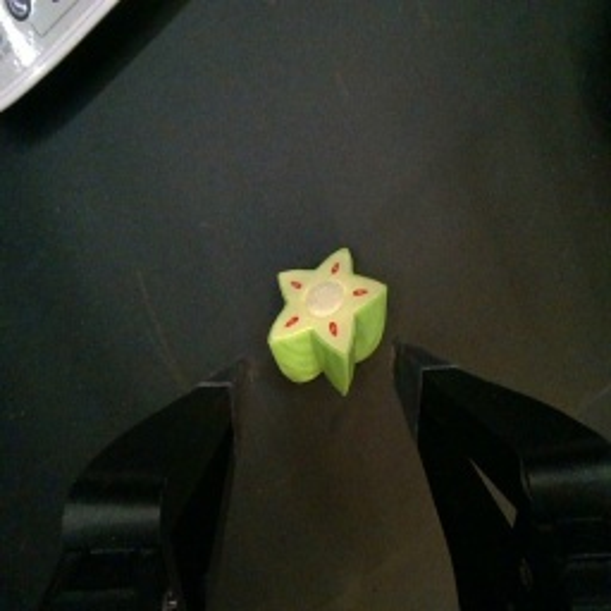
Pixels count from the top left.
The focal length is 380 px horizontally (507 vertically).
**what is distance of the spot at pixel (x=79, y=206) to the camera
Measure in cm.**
16.6 cm

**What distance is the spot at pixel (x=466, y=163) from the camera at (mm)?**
160 mm

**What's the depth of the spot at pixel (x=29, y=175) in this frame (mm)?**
164 mm

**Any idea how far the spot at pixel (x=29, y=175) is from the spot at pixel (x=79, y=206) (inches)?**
0.9 in

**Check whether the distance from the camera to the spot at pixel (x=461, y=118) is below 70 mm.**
no

